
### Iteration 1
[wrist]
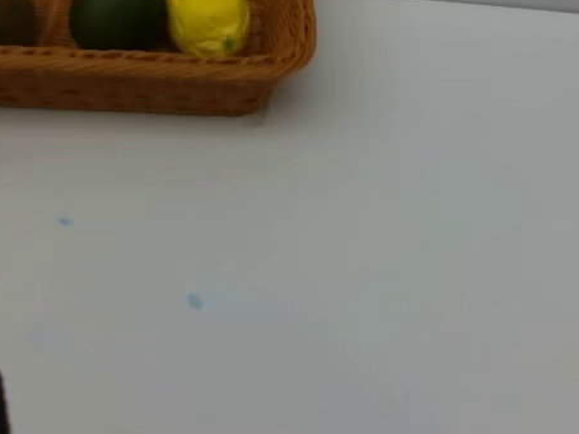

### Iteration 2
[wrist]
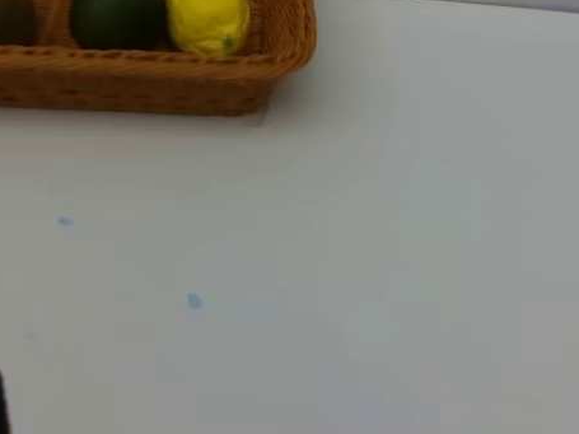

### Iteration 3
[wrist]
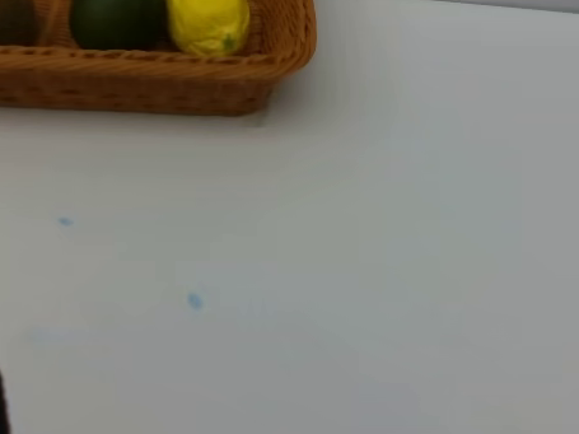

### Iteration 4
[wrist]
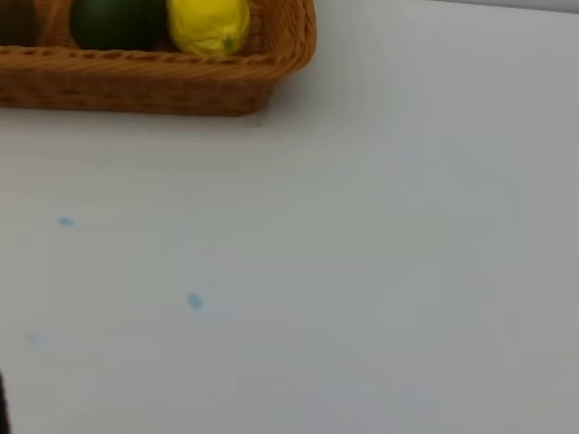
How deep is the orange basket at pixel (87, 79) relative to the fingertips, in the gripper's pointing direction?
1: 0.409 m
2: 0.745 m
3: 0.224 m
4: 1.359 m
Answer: 1
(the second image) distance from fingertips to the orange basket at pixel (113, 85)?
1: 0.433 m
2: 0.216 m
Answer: 1
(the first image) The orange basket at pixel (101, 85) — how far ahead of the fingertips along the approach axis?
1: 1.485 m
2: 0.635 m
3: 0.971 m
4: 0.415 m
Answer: 4
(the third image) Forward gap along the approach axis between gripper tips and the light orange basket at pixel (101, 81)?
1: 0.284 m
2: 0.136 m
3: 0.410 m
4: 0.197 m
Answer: 3
